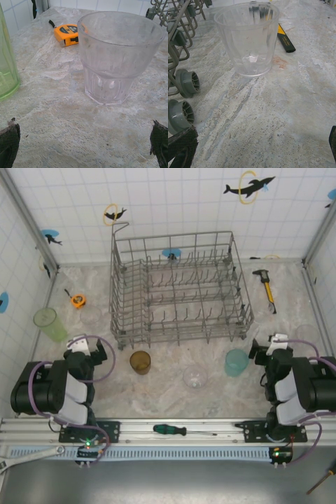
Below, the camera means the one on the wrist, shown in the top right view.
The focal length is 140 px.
the spot at pixel column 301, row 122 / the spot at pixel column 283, row 114 distance (m): 0.021
the spot at pixel column 190, row 136 distance to camera (m): 0.090
the spot at pixel column 265, row 158 camera range (m): 0.121
foreground pick, the spot at pixel column 283, row 114 vs the spot at pixel column 334, row 152: spot at pixel column 334, row 152
